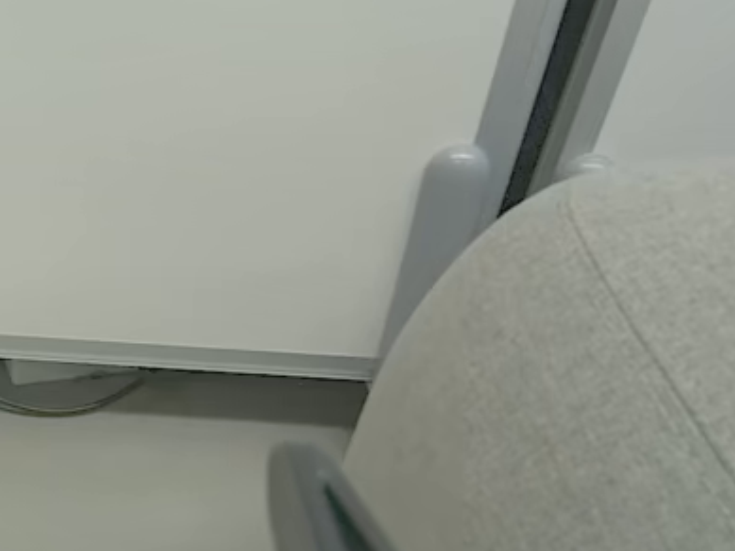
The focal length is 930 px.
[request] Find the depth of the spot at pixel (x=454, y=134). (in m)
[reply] about 0.636 meters
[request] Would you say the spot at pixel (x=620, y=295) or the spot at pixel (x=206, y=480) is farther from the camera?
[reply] the spot at pixel (x=206, y=480)
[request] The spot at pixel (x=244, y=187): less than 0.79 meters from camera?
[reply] yes
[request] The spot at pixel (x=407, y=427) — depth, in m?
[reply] about 0.339 meters
